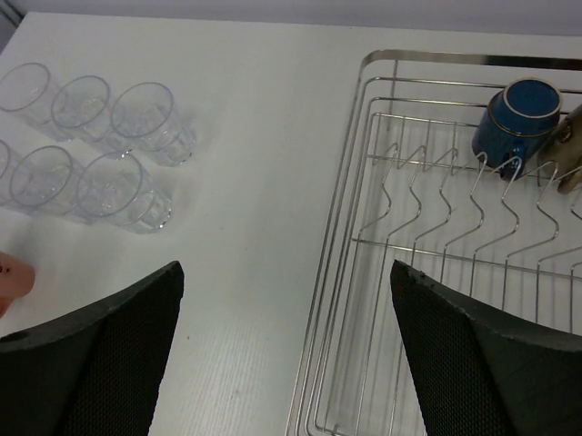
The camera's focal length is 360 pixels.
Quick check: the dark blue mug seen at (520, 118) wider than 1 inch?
yes
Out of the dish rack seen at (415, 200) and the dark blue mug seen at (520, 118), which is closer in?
The nearer one is the dark blue mug.
